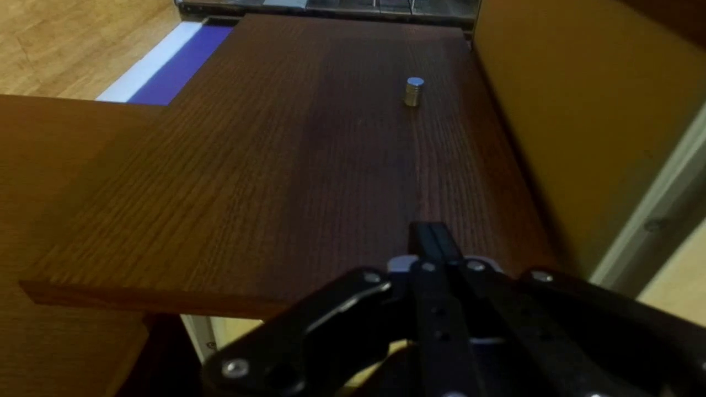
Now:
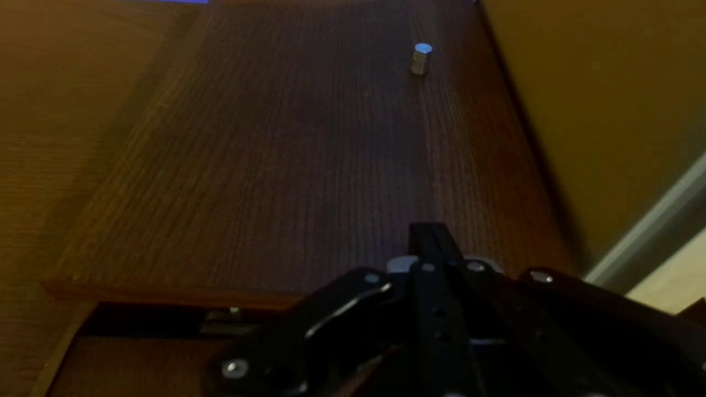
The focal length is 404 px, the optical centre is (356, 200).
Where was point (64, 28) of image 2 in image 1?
[112, 135]
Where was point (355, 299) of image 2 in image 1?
on the gripper
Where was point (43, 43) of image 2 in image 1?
[94, 148]
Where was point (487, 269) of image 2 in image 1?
on the gripper
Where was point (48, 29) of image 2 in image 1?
[98, 136]
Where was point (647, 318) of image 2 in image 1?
on the gripper
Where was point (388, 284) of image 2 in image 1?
on the gripper
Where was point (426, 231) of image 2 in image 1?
on the gripper
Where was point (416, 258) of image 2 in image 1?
on the gripper
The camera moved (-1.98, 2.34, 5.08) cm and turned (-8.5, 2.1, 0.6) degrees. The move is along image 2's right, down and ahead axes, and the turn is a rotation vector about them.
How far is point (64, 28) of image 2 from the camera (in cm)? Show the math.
Match in image 1: (112, 135)
Lens distortion: small
Corrected for the turn = (112, 135) rotated by (8.5, -2.1, -0.6) degrees = (81, 72)
Shift in y = 72 − 28 = 44 px
Pixels from centre = 72 − 200 = -128 px
Depth = (focal length × move down − pixels from centre × move ahead) / shift = (404 × 2.34 − (-128) × 5.08) / 44 = (945.36 − (-650.24)) / 44 = 1595.6 / 44 = 36.3 cm
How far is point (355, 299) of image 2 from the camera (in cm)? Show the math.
Match in image 1: it moves with the camera, so can't triangulate
Estimated depth ≈ 10.8 cm
